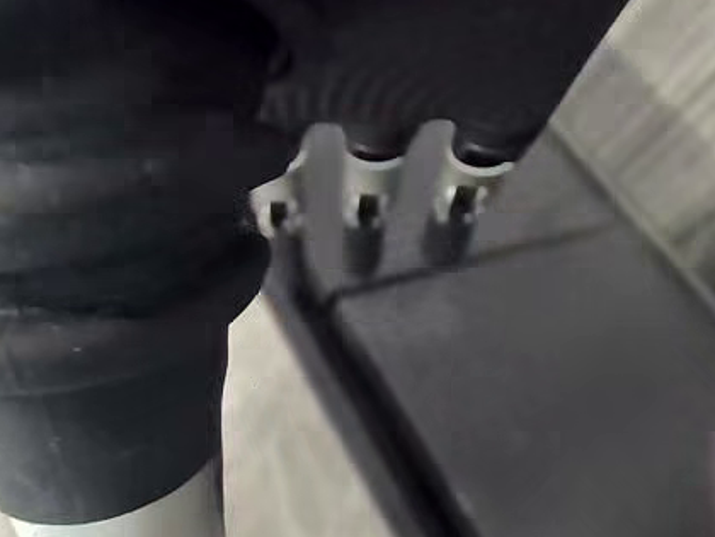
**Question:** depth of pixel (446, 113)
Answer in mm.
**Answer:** I'd estimate 101 mm.

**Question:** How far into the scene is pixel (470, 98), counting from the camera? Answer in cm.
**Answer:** That's 9.6 cm.

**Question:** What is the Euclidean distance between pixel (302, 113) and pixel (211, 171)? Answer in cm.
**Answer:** ~4.6 cm

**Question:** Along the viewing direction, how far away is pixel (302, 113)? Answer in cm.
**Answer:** Its depth is about 9.4 cm.

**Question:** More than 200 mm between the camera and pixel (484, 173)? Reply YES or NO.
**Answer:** NO

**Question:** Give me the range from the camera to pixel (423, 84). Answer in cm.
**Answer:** I'd say 8.9 cm.

